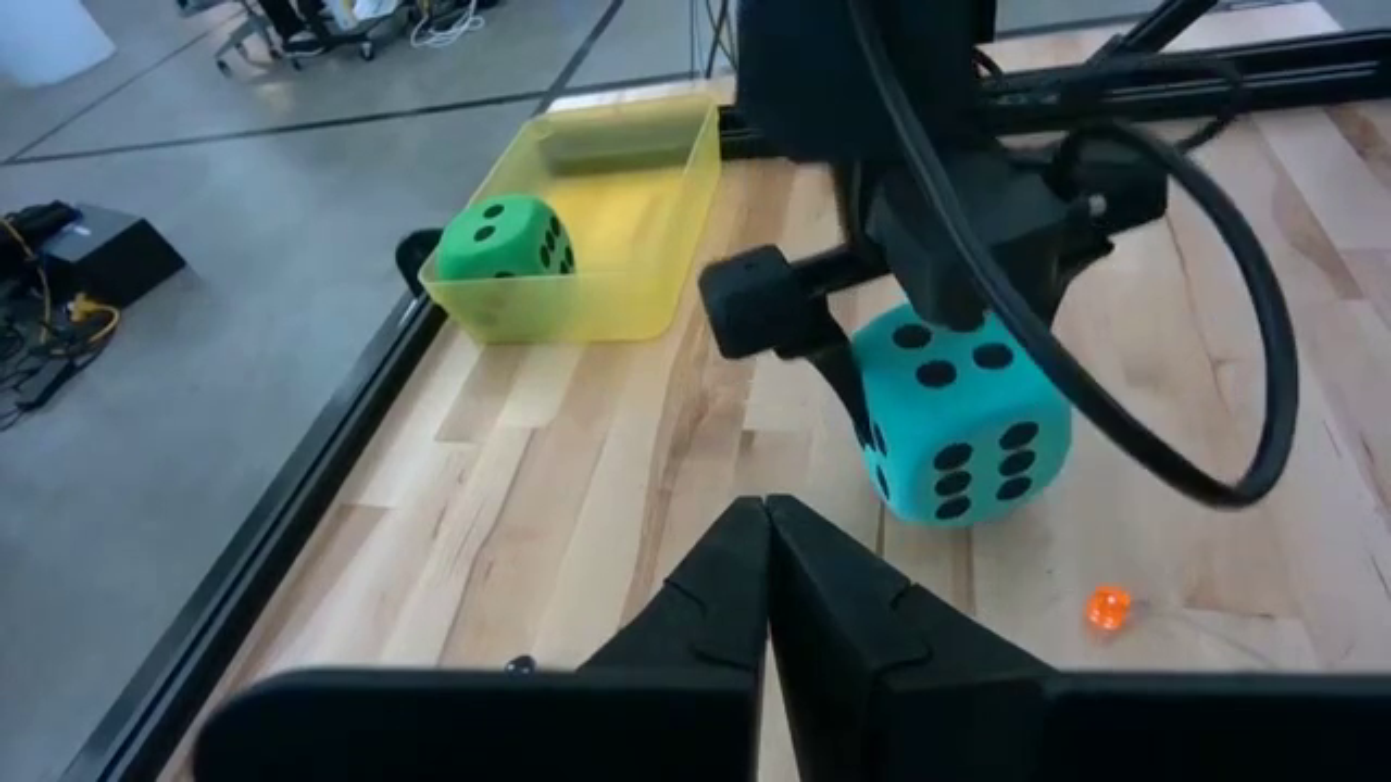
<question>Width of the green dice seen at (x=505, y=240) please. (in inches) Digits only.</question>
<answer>3.5</answer>
